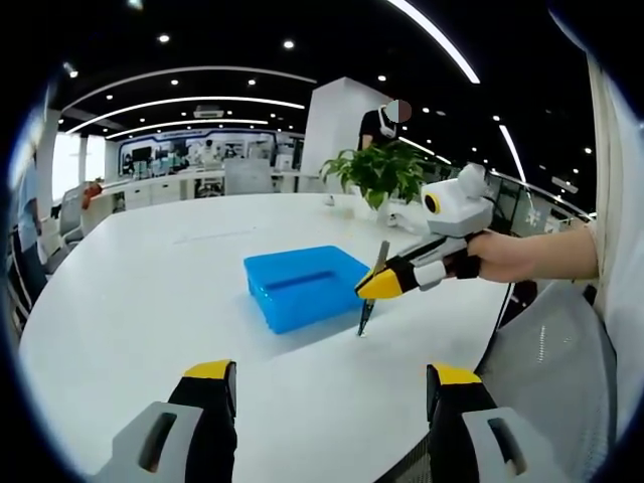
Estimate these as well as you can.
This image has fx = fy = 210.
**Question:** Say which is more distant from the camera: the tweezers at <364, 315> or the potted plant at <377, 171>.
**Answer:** potted plant

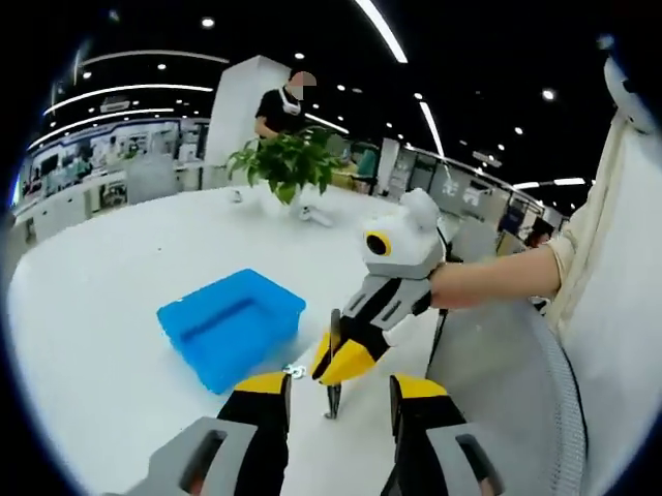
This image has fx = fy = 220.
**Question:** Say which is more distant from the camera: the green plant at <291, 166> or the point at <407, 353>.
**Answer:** green plant at <291, 166>

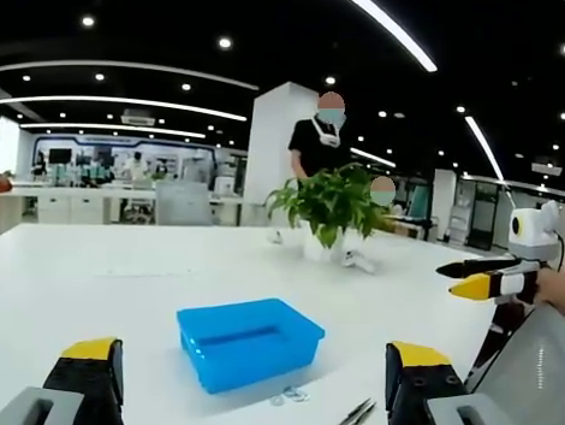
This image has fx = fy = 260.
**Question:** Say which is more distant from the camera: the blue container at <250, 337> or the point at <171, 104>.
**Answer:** point at <171, 104>

